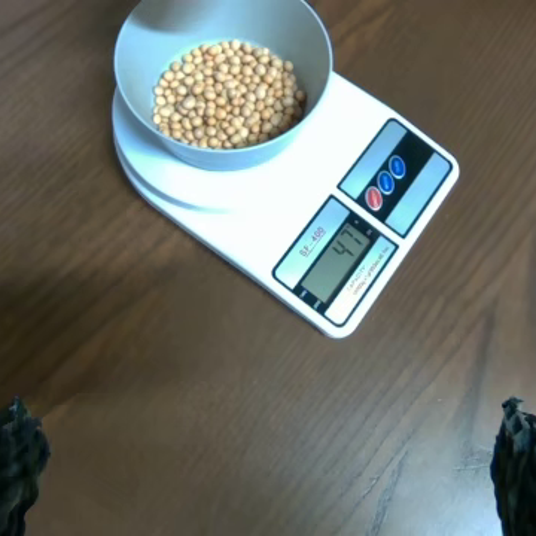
Is the bowl @ (168, 27) higher or lower than the gripper's aim point in the wrist camera, and by what distance? Tell me briefly. -> About 0.075 metres up.
L/R offset to the display @ (347, 247) from the tips? Tell me briefly. -> Probably 0.048 metres right.
how much do we shift the wrist sideways to center the fingers on the bowl @ (168, 27)
Tell me briefly. -> Maybe 0.063 metres left.
The scale @ (314, 218) sits on which side of the fingers, left or right? Tell me briefly. -> From what I can see, right.
What is the remaining forward travel for the fingers to reach the bowl @ (168, 27)? Tell me briefly. -> About 0.258 metres along the axis.
